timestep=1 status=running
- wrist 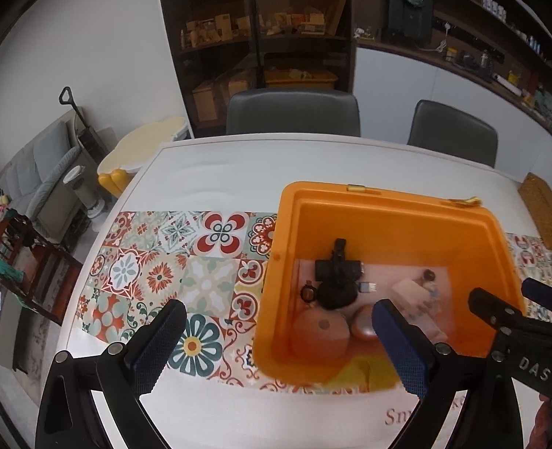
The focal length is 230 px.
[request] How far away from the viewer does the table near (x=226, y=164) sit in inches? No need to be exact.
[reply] Estimated at 21 in.
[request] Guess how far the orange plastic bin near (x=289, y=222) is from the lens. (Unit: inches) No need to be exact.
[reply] 8 in, roughly.
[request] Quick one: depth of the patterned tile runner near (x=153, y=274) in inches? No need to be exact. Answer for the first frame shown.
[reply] Roughly 14 in.
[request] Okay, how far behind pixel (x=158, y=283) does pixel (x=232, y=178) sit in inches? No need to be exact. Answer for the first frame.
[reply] Pixel (x=232, y=178) is farther by 6 in.
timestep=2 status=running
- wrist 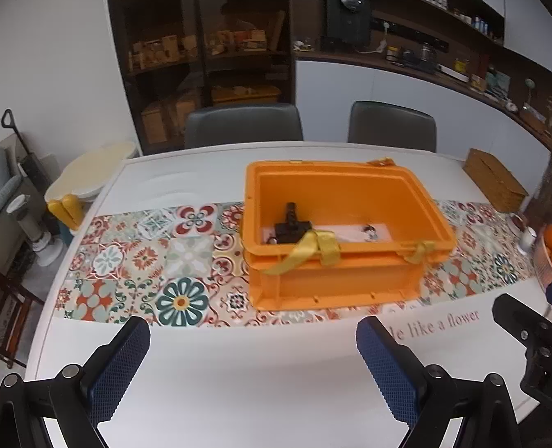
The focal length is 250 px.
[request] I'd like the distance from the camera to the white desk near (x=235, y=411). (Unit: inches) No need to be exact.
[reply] The depth is 10 in.
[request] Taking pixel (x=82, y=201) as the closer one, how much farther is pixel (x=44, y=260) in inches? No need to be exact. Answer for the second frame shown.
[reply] It's 7 in farther away.
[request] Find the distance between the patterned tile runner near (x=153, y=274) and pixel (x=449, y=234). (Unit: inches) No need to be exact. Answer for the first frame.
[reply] Just about 18 in.
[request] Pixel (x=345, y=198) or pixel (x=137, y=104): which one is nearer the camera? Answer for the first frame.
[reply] Pixel (x=345, y=198) is in front.
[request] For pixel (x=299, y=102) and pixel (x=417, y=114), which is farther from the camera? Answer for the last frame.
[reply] pixel (x=299, y=102)
